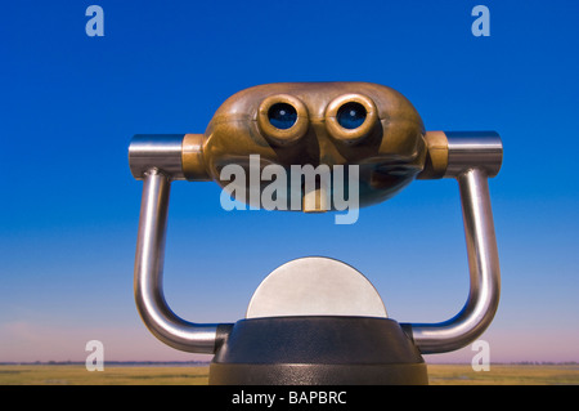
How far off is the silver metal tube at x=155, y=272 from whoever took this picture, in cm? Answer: 147.5 centimetres
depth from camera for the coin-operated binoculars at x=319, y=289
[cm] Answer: 142.2 centimetres
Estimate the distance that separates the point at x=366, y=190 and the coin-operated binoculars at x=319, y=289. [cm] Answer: 18.4 centimetres
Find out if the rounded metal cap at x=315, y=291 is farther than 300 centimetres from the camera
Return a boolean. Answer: False
